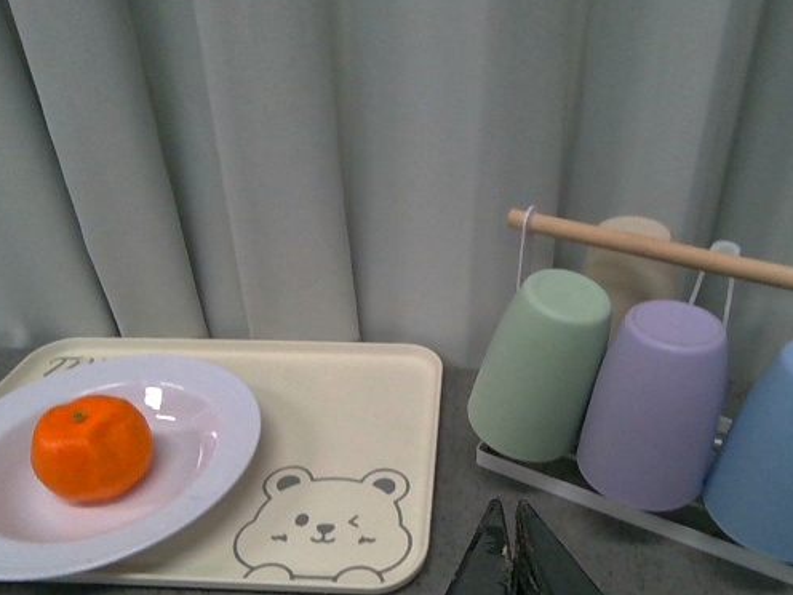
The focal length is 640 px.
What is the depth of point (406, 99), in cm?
47.7
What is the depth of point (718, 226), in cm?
55.1
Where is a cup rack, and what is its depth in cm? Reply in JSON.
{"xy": [689, 525], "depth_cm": 40.9}
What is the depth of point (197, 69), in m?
0.47
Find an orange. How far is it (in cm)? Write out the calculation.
Pixel: (93, 445)
Endpoints: (91, 395), (91, 503)
Apparent size = 503 - 395 = 108 px
Actual size ≈ 7.3 cm
Depth = focal length × actual size / apparent size = 640 × 7.3 / 108 = 43.3 cm
